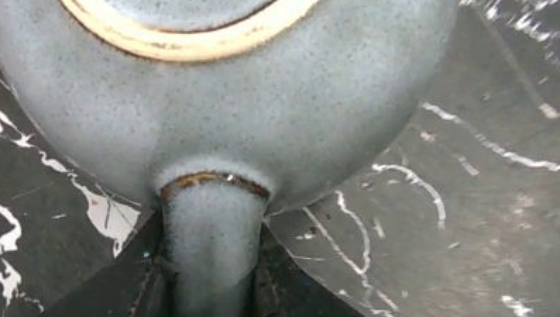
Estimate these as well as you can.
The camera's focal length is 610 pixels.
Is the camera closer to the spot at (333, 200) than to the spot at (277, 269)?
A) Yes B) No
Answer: B)
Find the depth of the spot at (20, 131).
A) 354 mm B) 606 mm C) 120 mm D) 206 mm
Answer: D)
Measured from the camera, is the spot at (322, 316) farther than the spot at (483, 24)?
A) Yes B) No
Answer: B)
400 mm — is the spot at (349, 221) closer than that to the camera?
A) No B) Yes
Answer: B)
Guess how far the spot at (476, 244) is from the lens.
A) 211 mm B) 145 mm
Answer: A)
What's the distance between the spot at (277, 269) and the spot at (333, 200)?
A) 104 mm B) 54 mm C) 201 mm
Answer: A)
